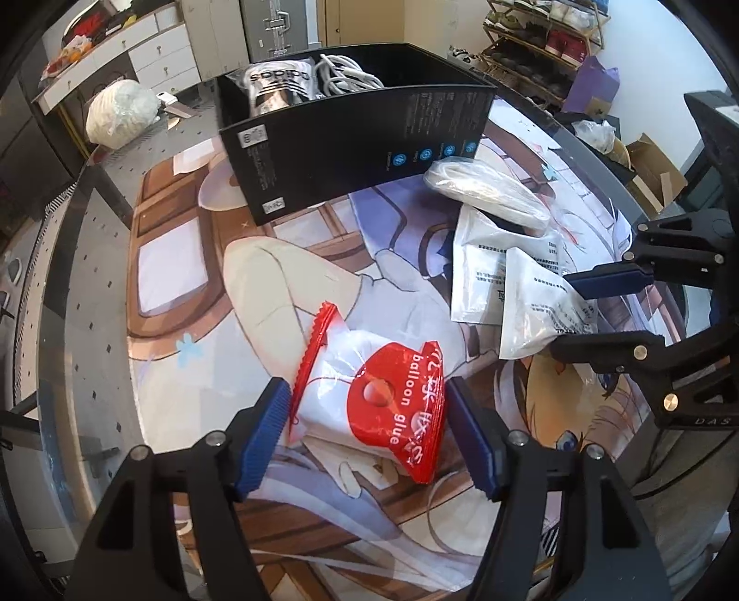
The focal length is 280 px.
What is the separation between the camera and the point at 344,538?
0.328 feet

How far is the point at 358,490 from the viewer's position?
11.1 centimetres

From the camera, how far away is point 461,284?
15.2 centimetres

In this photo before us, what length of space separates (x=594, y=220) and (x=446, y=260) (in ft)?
0.569

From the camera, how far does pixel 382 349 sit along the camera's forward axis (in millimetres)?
115

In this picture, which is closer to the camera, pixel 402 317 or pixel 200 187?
pixel 402 317

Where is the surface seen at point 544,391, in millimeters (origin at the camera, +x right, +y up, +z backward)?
(98, -47, -131)

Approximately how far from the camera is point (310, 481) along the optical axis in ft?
0.367

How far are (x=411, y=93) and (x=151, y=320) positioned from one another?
20.6 centimetres

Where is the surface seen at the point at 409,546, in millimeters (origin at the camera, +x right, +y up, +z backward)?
(20, -114, -98)

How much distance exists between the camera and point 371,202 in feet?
0.587

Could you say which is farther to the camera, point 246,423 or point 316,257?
point 316,257

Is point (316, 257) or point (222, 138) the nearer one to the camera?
point (222, 138)

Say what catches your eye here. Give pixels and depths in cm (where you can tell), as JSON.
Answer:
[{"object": "open black box", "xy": [351, 143], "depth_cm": 14.5}, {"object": "shoe rack", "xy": [540, 42]}, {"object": "printed mat", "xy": [193, 258], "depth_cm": 15.9}]

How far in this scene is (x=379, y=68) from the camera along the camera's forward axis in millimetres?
195

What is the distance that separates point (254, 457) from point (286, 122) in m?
0.143

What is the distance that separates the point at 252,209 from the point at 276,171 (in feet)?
0.096

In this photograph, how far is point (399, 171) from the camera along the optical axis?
183 mm
